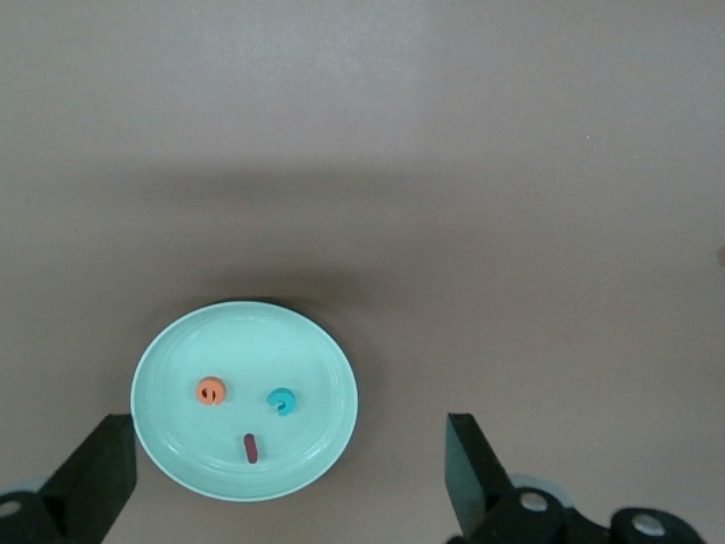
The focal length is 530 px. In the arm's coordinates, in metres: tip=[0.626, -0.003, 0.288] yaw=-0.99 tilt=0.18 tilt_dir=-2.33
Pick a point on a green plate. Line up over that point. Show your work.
Green plate: at (178, 439)
Where the gripper would land: (298, 209)
Error right in the picture ≈ -0.116 m
Error up in the picture ≈ -0.210 m
Picture right, in the arm's axes = (cos(yaw), sin(yaw)) = (cos(-0.99), sin(-0.99)) = (0.549, -0.836)
Picture up, in the arm's axes = (-sin(yaw), cos(yaw)) = (0.836, 0.549)
Move = error right × picture right + error up × picture up = -0.116 × (0.549, -0.836) + (-0.210) × (0.836, 0.549) = (-0.239, -0.018) m
Target = tip + move = (0.626, -0.003) + (-0.239, -0.018) = (0.387, -0.021) m
Distance to move = √((-0.239)² + (-0.018)²) = 0.240 m
Lined up already (within 0.02 m)? 0.240 ≥ 0.02, so no
